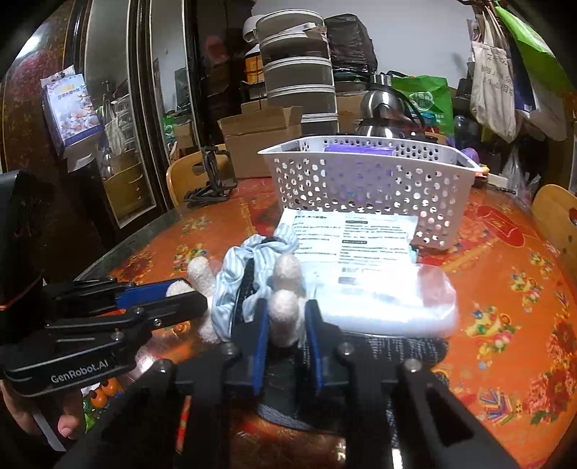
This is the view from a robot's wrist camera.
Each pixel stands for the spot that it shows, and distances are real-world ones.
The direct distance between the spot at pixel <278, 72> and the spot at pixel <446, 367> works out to 79 centimeters.
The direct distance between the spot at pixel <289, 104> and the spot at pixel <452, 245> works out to 61 centimeters.
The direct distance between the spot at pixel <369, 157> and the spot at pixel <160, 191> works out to 89 centimeters.
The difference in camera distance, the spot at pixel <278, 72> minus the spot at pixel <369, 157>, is 32 centimeters.
